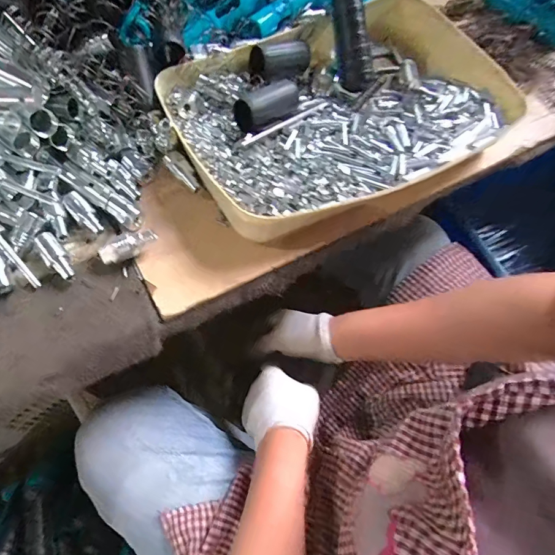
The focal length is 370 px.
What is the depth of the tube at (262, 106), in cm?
36.0
